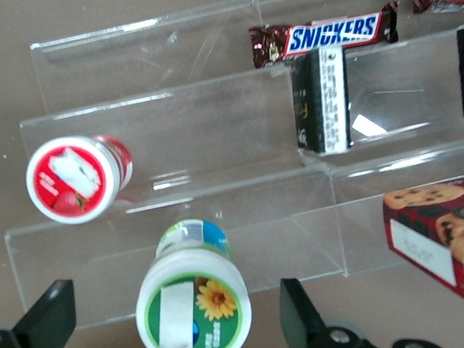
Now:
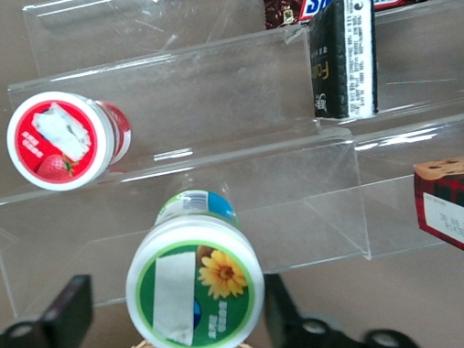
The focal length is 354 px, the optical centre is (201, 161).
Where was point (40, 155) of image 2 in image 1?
[56, 193]
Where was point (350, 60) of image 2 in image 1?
[326, 104]
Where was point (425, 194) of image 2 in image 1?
[391, 220]
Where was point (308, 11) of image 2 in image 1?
[292, 48]
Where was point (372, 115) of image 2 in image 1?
[347, 150]
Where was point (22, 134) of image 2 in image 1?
[39, 174]
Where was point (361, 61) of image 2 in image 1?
[335, 104]
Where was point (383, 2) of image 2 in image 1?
[358, 40]
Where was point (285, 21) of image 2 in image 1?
[271, 57]
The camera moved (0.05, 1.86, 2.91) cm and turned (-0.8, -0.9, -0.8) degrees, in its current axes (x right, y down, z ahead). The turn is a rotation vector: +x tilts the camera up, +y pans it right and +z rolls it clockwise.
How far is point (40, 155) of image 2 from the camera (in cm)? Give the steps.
Same point in image 1: (56, 193)
Lens distortion: small
With the camera's turn undone = (56, 193) rotated by (0.8, 0.9, 0.8) degrees = (62, 186)
Disparity in y = 186 - 155 = 31 px
Pixels from centre = 186 - 161 = 25 px
Depth = (focal length * move down - pixels from centre * move ahead) / disparity = (354 * 1.86 - 25 * 2.91) / 31 = (658.44 - 72.75) / 31 = 585.69 / 31 = 18.9 cm
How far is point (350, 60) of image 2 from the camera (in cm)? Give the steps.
Same point in image 1: (326, 104)
Lens distortion: small
With the camera's turn undone = (326, 104) rotated by (0.8, 0.9, 0.8) degrees = (333, 100)
Disparity in y = 100 - 60 = 40 px
Pixels from centre = 100 - 161 = -61 px
Depth = (focal length * move down - pixels from centre * move ahead) / disparity = (354 * 1.86 - (-61) * 2.91) / 40 = (658.44 - (-177.51)) / 40 = 835.95 / 40 = 20.9 cm
